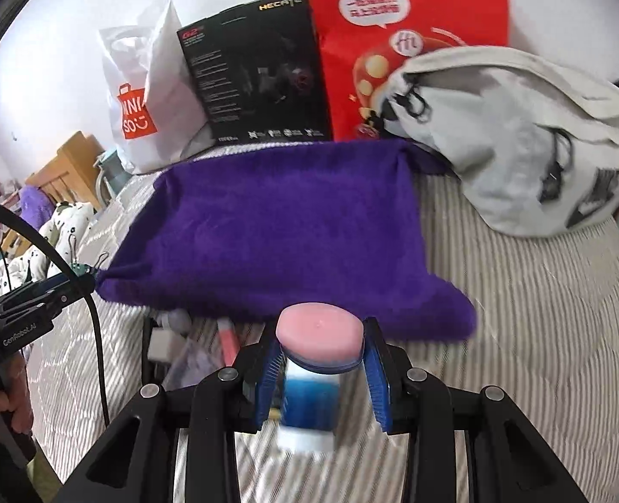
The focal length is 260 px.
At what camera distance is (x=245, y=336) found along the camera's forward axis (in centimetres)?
21.0

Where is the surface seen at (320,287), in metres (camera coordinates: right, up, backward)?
(0.010, -0.030, -0.222)

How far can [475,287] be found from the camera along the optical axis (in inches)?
7.67

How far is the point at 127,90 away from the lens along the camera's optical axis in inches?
11.31

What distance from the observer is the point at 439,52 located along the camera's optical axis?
0.526 ft

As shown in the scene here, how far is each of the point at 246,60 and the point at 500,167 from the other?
1.112 feet

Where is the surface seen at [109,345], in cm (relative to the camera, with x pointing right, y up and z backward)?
(-23.4, -10.6, -22.7)

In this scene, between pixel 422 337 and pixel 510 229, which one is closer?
pixel 422 337

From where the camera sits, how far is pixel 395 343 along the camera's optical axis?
181 millimetres

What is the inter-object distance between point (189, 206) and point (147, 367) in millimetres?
218

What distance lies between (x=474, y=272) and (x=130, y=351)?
350 mm

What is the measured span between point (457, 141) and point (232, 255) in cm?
24.3

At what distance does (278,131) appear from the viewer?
15.00 inches

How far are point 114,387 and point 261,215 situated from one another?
0.848 feet

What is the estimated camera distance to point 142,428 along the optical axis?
0.152 ft

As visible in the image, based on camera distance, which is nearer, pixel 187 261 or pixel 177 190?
pixel 187 261

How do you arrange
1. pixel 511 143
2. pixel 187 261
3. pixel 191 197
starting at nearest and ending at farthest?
pixel 511 143 < pixel 187 261 < pixel 191 197

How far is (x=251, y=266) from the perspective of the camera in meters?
0.250

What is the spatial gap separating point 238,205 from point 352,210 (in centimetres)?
13.9

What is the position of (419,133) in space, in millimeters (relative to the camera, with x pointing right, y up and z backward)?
(103, 113, -217)

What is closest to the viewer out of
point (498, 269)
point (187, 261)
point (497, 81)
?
point (497, 81)

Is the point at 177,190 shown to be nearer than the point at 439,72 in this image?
No

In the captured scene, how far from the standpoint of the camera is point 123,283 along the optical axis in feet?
0.750
